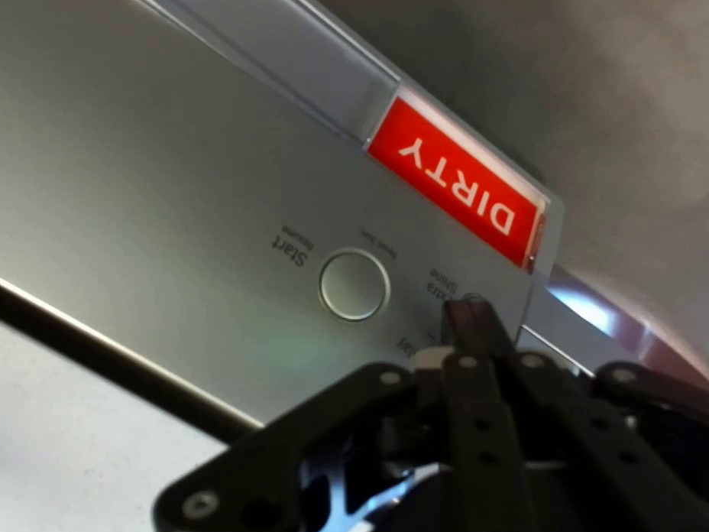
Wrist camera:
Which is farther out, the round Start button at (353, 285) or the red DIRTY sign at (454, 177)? the red DIRTY sign
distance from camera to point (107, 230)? ~14.6 cm
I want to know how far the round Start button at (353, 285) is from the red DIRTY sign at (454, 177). ~7.1 cm
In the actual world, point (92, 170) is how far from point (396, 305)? ~9.3 cm
